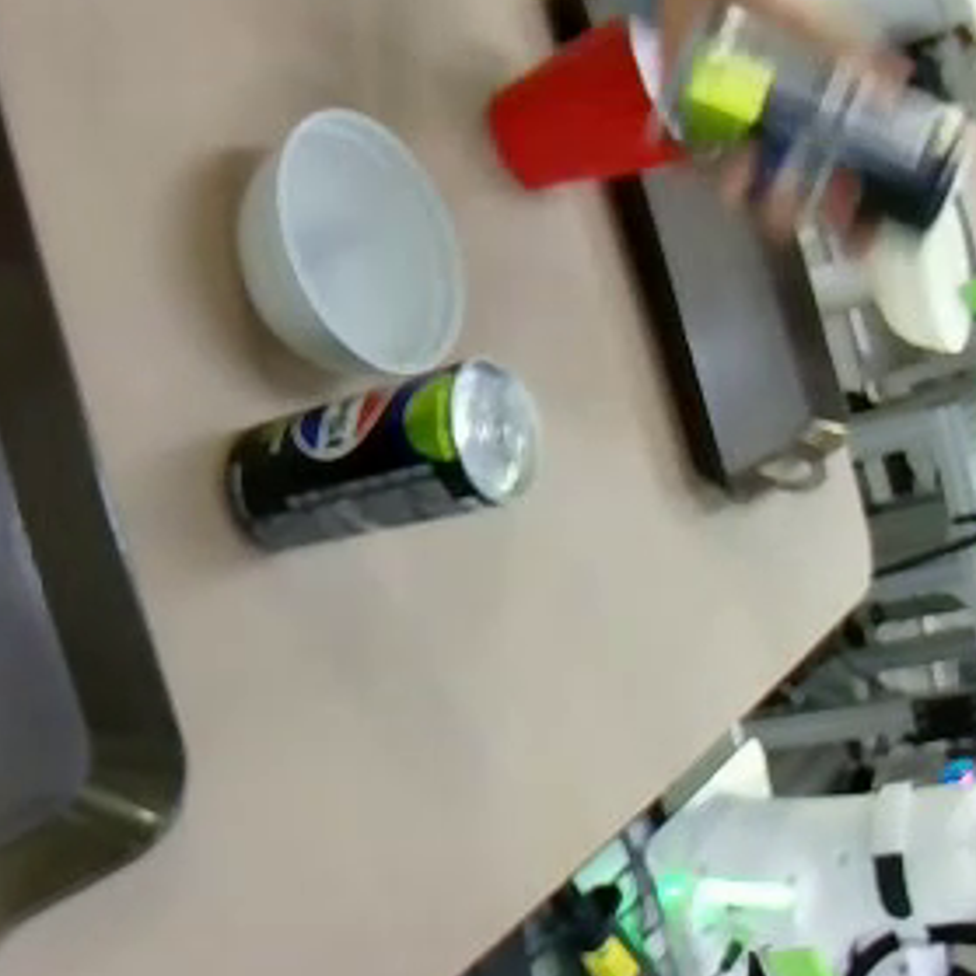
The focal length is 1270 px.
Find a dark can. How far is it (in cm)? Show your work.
Location: (432, 449)
Edge pixels: (368, 394), (400, 523)
Apparent span = √((400 − 368)² + (523 − 394)²) = 133 px
True span ≈ 5.0 cm
Distance = focal length × true span / apparent span = 1270 × 5.0 / 133 = 47.7 cm
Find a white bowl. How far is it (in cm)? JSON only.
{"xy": [351, 267], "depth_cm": 57.0}
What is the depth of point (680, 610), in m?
0.863
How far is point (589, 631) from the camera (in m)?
0.761
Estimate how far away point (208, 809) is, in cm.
49.8
